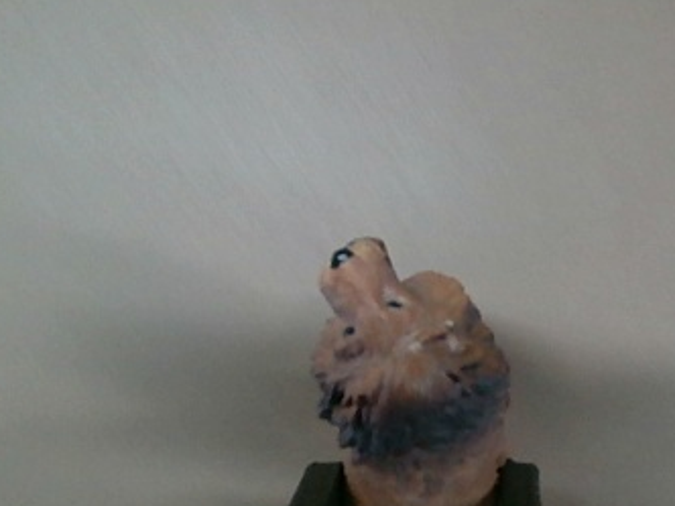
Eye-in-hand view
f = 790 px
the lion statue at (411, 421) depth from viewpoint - 12.6 centimeters
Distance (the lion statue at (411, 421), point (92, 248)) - 12.0 centimeters
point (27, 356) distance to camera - 21.7 centimeters
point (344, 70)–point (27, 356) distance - 11.0 centimeters
